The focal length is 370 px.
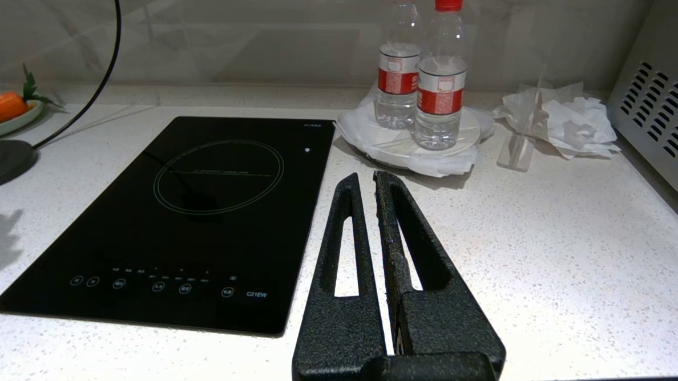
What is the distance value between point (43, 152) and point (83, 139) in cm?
6.0

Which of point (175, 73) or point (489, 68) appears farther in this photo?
point (175, 73)

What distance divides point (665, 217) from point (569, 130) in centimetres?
16.8

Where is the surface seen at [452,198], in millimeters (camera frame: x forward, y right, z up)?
(487, 150, -10)

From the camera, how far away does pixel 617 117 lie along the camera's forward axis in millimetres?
566

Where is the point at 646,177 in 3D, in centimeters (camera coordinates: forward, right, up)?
(50.9, 43.1, 1.9)

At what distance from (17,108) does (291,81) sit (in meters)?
0.50

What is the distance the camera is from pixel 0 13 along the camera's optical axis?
676mm

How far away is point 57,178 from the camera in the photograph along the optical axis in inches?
21.77

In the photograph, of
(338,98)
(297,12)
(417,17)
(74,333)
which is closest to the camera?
(74,333)

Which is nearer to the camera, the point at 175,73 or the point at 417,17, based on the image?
the point at 417,17

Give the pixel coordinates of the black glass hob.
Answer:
(206, 215)

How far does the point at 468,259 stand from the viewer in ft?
1.33

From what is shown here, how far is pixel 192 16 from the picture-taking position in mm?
641

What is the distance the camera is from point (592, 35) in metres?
0.59

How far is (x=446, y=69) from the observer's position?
453mm

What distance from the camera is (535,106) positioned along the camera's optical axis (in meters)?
0.55

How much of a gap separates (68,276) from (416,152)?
0.44 metres
